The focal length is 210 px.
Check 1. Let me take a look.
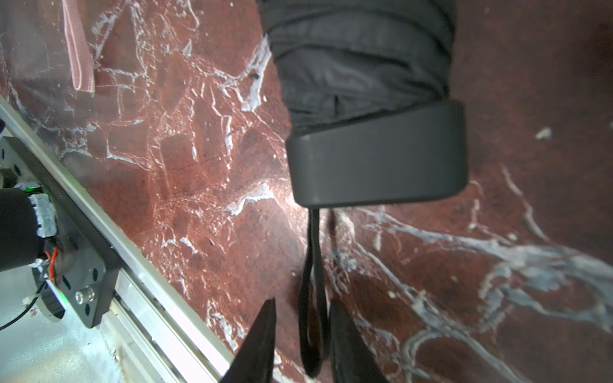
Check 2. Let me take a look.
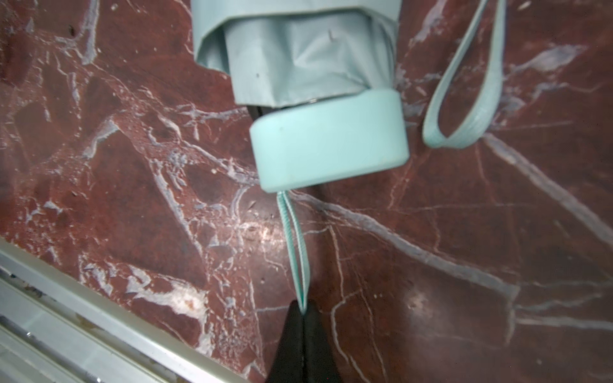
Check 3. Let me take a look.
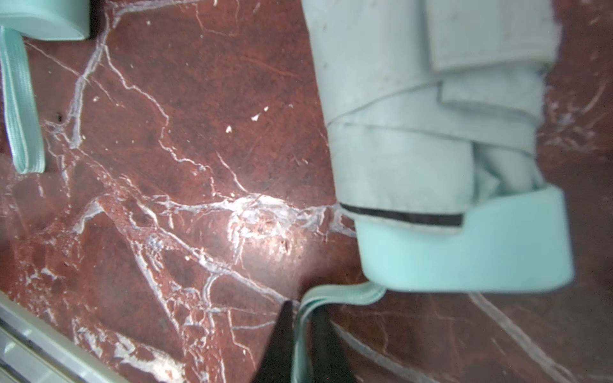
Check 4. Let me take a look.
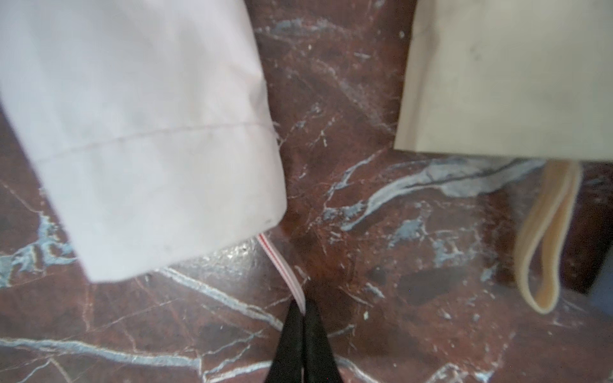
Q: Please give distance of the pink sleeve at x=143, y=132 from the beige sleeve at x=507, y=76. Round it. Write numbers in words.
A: Nine centimetres
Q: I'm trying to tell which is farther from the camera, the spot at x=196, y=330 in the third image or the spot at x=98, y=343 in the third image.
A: The spot at x=98, y=343 in the third image
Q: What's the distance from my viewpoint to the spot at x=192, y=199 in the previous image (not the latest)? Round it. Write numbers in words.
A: Twelve centimetres
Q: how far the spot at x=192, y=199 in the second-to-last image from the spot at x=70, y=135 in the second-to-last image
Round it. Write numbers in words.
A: Ten centimetres
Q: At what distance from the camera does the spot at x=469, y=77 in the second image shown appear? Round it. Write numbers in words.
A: Eight centimetres
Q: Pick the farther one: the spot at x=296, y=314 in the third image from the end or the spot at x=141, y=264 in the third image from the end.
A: The spot at x=141, y=264 in the third image from the end
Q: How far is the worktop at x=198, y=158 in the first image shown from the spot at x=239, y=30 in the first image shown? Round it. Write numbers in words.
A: Seven centimetres
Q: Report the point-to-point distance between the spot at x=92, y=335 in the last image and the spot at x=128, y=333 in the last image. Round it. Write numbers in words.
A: Two centimetres
